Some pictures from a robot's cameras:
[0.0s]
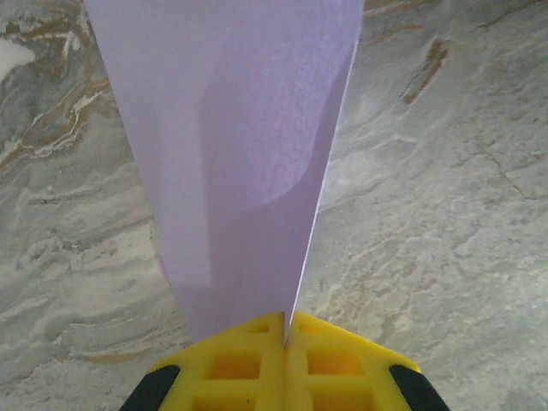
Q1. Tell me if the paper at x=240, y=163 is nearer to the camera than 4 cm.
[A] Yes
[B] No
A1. [B] No

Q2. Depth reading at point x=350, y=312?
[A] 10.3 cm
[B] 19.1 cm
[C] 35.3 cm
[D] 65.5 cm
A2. [A] 10.3 cm

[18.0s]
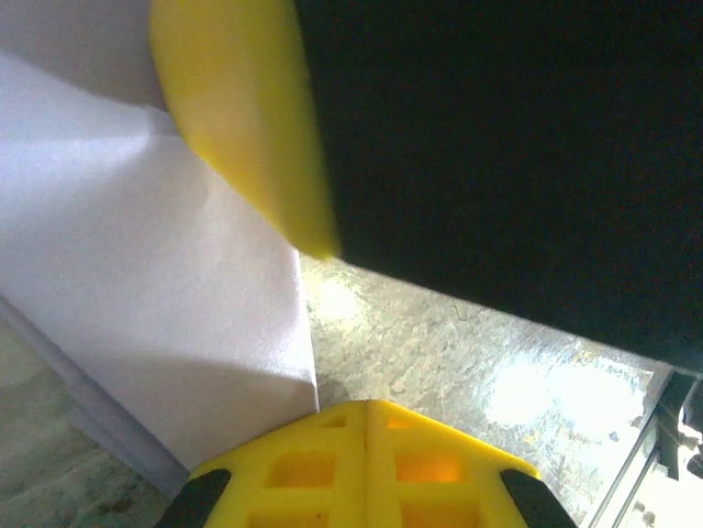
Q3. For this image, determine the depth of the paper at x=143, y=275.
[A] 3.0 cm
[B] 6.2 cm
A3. [B] 6.2 cm

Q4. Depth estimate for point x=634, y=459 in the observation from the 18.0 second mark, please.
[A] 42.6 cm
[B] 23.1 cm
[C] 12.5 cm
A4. [B] 23.1 cm

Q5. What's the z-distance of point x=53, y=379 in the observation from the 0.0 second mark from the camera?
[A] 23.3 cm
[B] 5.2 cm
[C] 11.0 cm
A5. [C] 11.0 cm

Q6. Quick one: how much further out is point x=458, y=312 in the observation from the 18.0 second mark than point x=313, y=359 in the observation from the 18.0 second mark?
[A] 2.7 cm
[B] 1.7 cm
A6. [A] 2.7 cm

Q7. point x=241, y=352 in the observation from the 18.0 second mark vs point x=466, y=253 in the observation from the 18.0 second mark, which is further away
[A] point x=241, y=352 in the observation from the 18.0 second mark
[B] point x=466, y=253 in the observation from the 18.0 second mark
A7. [A] point x=241, y=352 in the observation from the 18.0 second mark

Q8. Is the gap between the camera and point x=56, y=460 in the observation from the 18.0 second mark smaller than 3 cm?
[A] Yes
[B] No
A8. [B] No

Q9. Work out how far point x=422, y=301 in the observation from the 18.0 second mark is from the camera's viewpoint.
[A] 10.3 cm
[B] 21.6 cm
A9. [A] 10.3 cm

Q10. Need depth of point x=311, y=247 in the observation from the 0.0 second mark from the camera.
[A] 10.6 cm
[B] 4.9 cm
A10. [A] 10.6 cm

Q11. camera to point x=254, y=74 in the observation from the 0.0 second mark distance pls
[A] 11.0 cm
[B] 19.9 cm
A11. [A] 11.0 cm

